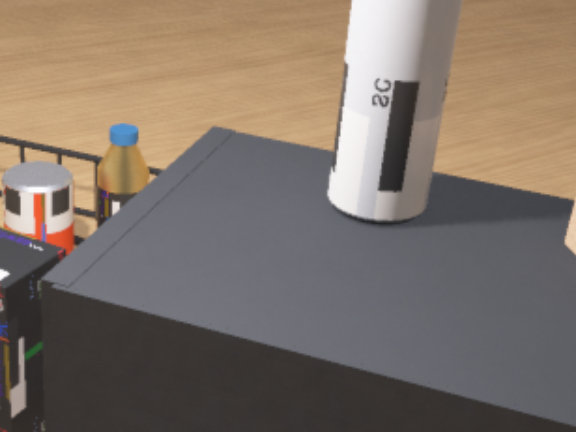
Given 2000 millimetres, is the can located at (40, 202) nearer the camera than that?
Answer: yes
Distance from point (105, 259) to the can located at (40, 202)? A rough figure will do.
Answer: 599 millimetres
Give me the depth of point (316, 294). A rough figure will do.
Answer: 506 millimetres
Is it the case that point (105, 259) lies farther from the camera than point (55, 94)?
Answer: no
